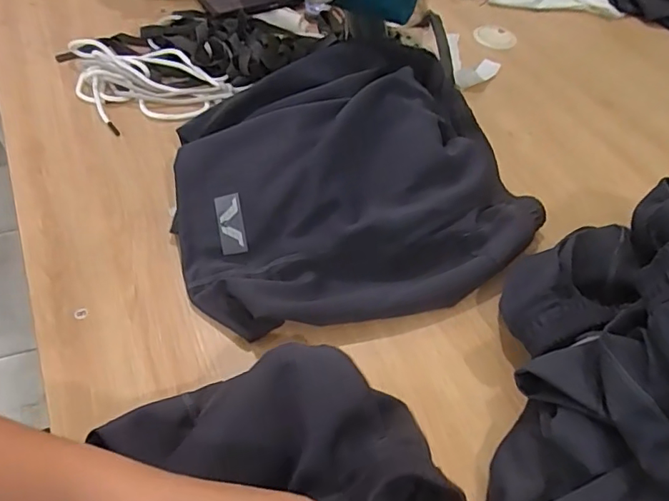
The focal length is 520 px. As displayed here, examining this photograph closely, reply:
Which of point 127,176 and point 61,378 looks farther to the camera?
point 127,176

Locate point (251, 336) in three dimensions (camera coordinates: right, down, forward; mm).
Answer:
(-73, 76, 455)

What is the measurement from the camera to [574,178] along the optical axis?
0.627 metres

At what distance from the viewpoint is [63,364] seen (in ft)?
1.441

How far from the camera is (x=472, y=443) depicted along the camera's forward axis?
42.1 cm

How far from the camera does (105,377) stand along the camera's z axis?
1.408ft

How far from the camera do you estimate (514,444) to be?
0.403 metres

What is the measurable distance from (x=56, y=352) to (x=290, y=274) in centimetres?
21.3

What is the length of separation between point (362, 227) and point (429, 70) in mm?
256

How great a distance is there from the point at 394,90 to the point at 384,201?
0.423 ft

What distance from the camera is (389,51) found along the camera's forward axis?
2.069 feet

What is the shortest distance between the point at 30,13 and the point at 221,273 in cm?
56.2

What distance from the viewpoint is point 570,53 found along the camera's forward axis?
0.804 metres

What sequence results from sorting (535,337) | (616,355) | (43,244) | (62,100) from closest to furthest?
1. (616,355)
2. (535,337)
3. (43,244)
4. (62,100)

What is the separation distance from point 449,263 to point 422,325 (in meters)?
0.068

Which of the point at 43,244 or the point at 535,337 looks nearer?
the point at 535,337

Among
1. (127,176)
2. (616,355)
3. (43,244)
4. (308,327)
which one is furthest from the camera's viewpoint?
(127,176)

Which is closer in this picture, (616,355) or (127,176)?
(616,355)

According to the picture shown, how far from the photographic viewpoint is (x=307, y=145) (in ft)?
1.648

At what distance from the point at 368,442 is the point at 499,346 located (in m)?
0.168

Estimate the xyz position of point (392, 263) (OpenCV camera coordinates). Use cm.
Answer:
(5.6, 1.3, 49.7)

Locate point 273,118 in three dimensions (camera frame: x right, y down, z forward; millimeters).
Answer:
(-62, -135, 526)

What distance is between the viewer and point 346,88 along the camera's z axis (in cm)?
54.2
